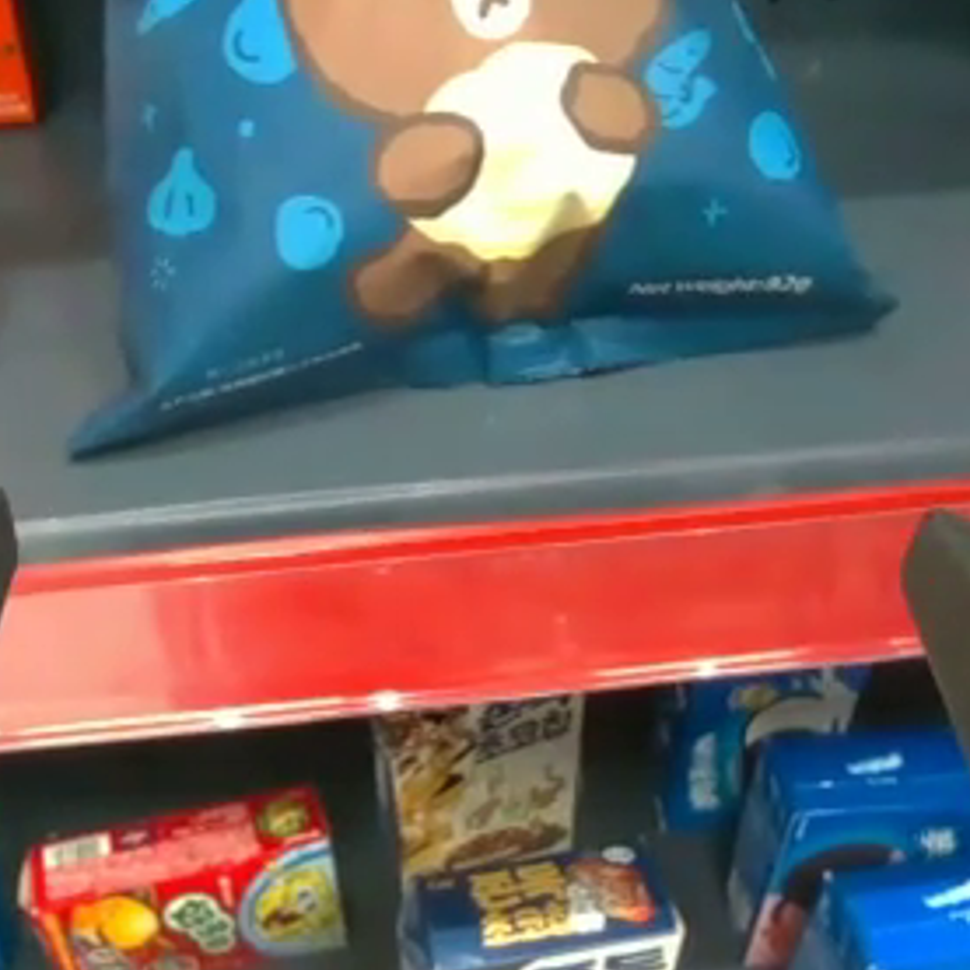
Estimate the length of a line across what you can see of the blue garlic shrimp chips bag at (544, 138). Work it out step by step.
True size ≈ 15.5 cm
Opposite edges: (115, 205), (783, 101)
Apparent size = √((783 − 115)² + (205 − 101)²) = 676 px
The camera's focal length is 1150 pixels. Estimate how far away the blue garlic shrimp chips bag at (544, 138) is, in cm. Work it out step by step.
Distance = focal length × true size / apparent size = 1150 × 15.5 / 676 = 26.4 cm
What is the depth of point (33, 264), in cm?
35.0
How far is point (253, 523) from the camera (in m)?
0.263
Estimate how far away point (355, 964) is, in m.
0.619
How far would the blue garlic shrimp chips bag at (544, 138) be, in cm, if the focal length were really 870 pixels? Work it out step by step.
Distance = focal length × true size / apparent size = 870 × 15.5 / 676 = 19.9 cm
